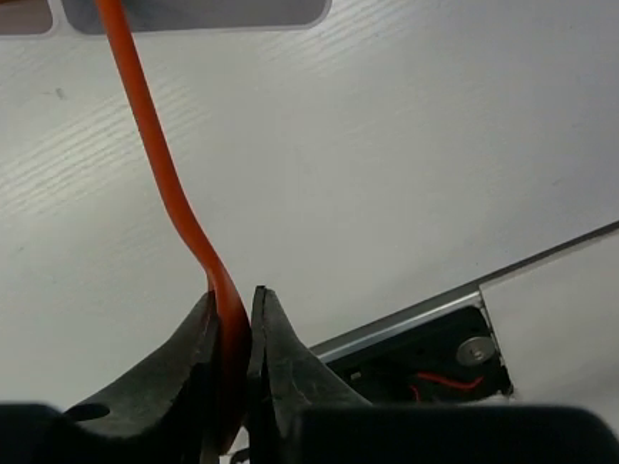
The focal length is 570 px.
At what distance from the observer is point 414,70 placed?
30.2 centimetres

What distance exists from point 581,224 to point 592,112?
0.082 m

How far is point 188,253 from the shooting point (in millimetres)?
347

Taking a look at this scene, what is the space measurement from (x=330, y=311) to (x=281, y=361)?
12.05 inches

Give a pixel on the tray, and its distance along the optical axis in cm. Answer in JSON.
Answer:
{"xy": [231, 19], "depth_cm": 21.1}

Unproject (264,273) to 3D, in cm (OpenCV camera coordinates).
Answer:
(-3.0, 2.7, 36.7)

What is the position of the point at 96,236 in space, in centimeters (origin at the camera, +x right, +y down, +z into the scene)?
(-12.8, 0.3, 32.9)

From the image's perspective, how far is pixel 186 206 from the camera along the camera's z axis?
136 millimetres

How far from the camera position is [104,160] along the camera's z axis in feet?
0.988

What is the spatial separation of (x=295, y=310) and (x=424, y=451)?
14.23 inches

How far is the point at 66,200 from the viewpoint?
0.311m

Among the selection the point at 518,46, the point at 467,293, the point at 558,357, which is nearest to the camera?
the point at 518,46

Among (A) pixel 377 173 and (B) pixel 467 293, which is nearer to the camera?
(A) pixel 377 173

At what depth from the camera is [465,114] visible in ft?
1.062

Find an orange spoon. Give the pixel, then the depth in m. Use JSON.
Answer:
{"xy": [137, 79], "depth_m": 0.134}

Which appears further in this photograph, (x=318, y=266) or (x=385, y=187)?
(x=318, y=266)

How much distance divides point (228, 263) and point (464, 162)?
0.511 ft

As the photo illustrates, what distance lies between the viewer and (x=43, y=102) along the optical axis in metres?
0.276

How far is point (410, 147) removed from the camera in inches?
12.99
